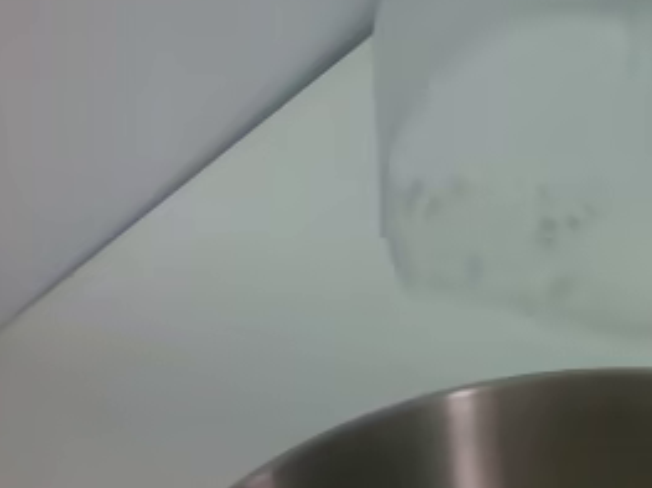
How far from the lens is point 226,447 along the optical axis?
0.503 metres

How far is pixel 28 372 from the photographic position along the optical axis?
55.5cm

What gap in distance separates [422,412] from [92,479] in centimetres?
18.6

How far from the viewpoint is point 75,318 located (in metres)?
0.585

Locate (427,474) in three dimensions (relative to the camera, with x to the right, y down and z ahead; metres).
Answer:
(0.023, 0.053, 0.343)

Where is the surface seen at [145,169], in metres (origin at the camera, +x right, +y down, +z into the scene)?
(-0.076, -0.031, 0.653)

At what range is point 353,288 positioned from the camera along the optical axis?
586 millimetres

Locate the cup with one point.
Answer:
[571,167]

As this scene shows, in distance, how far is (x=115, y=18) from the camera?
618 millimetres

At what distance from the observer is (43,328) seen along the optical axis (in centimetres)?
58.1

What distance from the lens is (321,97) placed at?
0.751 metres

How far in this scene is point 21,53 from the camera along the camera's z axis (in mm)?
570
